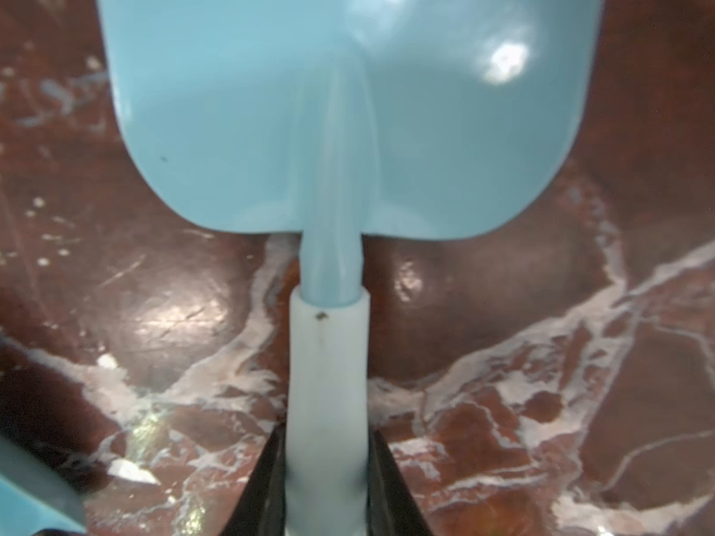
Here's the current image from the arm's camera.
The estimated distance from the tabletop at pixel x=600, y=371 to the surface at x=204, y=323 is 12 cm.
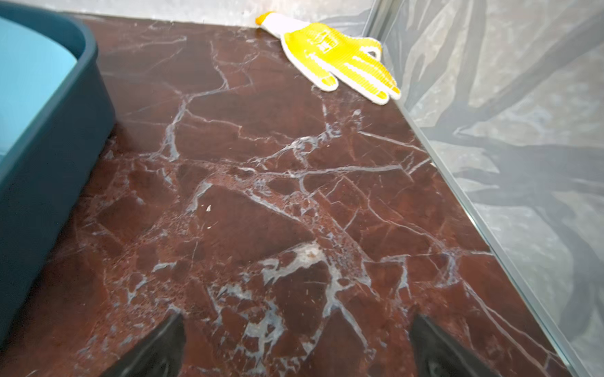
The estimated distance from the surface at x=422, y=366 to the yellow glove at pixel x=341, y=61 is 34 cm.
